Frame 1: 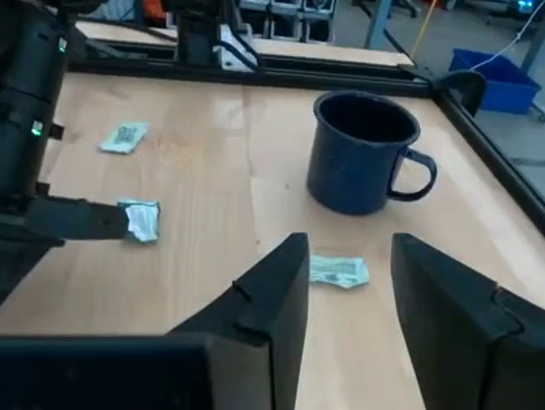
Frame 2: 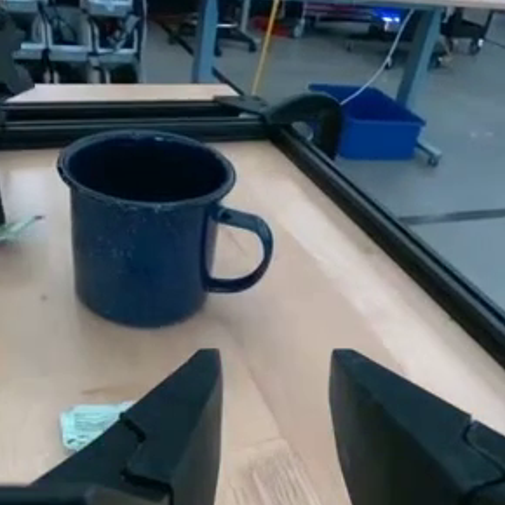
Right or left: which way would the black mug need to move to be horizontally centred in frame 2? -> Right
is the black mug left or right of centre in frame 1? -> Right
